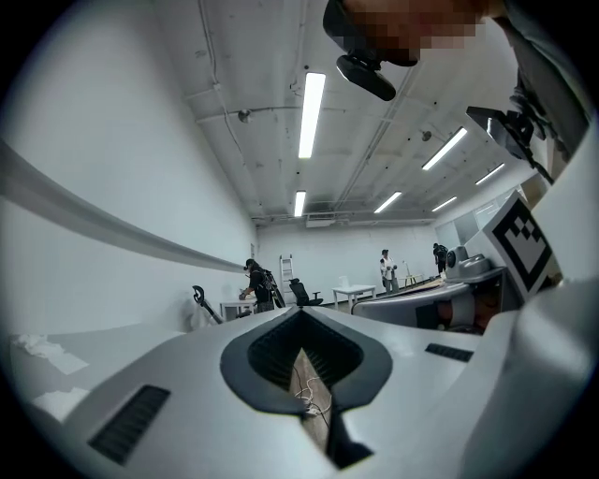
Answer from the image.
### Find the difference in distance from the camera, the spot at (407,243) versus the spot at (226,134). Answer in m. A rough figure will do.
3.2 m

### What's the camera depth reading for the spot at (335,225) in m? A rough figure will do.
5.1 m

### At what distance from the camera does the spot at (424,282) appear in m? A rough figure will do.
4.3 m

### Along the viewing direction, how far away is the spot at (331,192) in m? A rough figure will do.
4.0 m

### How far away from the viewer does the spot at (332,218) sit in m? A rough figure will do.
4.6 m

